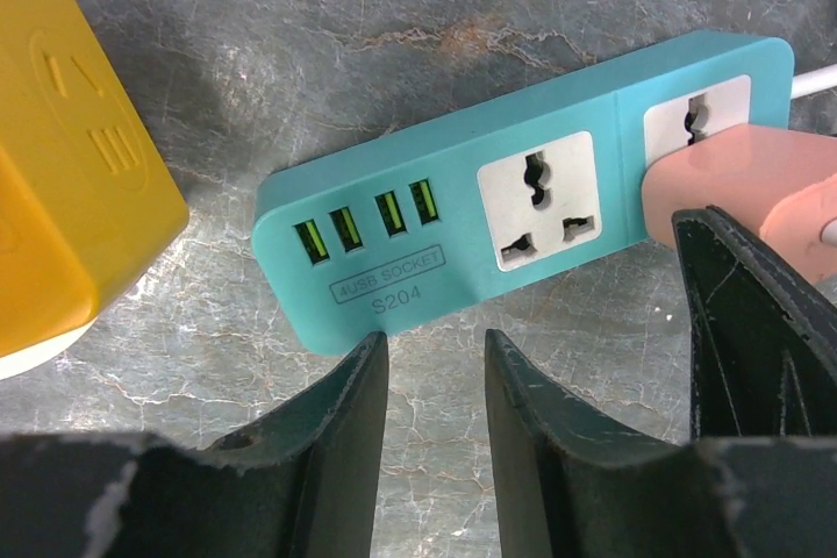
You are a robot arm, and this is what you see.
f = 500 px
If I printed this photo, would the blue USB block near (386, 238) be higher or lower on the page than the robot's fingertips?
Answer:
higher
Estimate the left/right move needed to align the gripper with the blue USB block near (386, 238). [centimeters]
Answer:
1.3 centimeters left
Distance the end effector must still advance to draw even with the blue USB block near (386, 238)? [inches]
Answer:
0.6 inches
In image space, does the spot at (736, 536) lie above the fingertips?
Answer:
no
